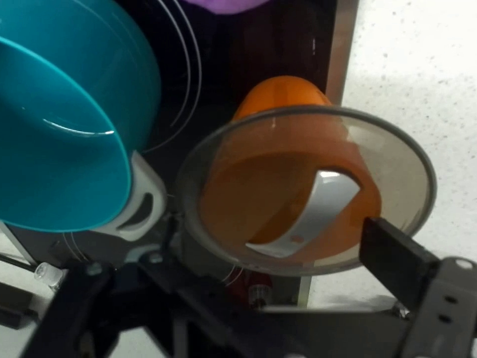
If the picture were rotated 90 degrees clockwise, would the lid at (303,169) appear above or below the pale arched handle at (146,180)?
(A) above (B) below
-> (B) below
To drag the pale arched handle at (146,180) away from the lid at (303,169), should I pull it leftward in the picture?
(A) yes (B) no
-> (A) yes
